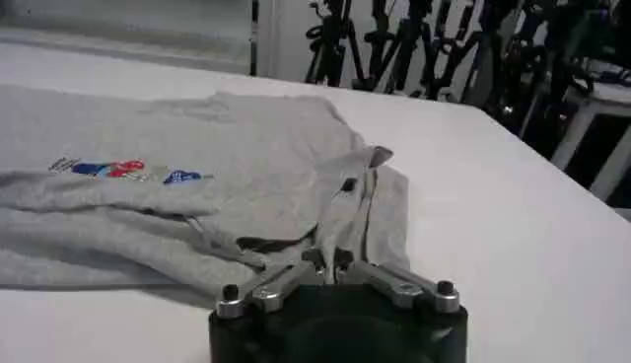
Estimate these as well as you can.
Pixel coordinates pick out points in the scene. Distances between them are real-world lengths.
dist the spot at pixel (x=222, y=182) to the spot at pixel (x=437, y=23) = 119.0 cm.
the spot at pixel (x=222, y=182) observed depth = 29.9 cm.
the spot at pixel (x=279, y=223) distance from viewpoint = 24.9 cm.
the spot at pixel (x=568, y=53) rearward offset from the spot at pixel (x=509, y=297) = 92.0 cm.
